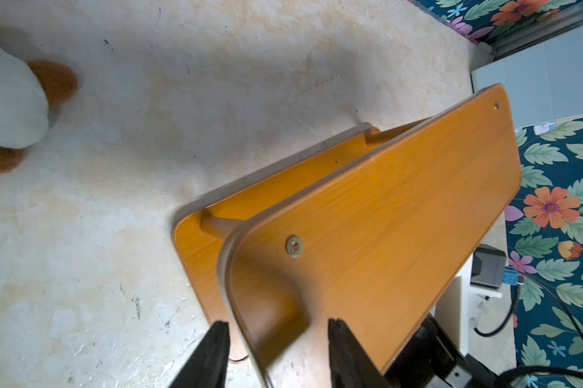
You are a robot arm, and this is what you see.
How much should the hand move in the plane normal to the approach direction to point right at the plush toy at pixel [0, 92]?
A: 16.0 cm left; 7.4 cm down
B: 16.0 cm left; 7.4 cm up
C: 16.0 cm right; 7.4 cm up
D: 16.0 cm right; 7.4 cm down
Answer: B
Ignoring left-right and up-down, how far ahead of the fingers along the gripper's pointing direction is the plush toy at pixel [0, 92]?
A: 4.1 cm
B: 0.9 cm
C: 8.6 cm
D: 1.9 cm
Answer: C
